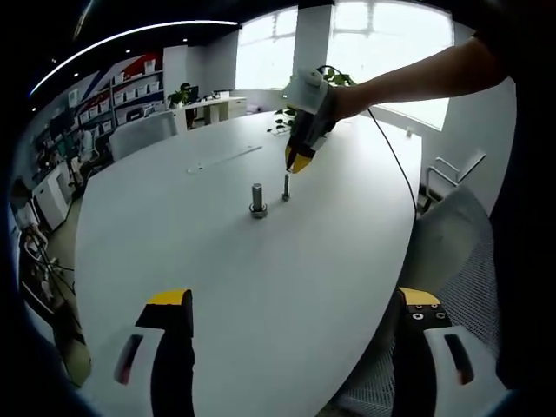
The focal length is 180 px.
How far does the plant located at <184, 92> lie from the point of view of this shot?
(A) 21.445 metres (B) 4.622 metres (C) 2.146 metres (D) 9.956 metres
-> (C)
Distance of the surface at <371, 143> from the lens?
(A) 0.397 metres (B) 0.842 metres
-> (B)
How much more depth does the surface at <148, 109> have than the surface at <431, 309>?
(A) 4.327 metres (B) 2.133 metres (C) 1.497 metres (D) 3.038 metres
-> (B)
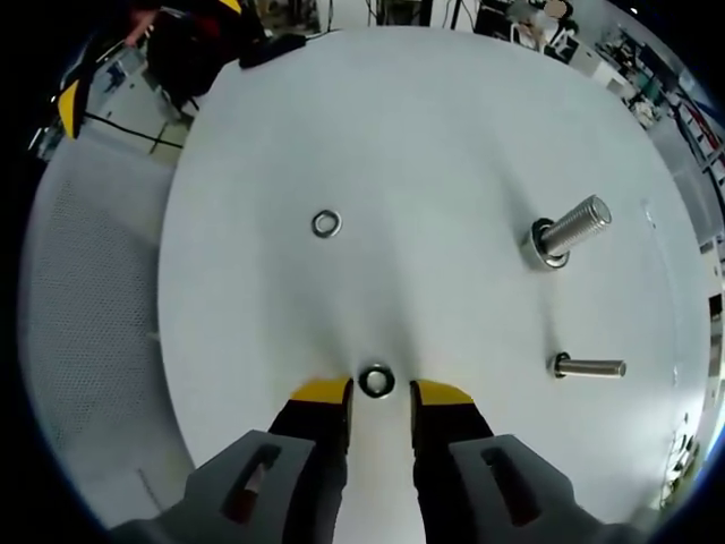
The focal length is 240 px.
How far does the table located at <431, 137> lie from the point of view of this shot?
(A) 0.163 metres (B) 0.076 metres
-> (A)
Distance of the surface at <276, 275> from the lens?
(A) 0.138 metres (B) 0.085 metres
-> (A)
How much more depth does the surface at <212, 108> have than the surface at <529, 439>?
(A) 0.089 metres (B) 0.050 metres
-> (A)
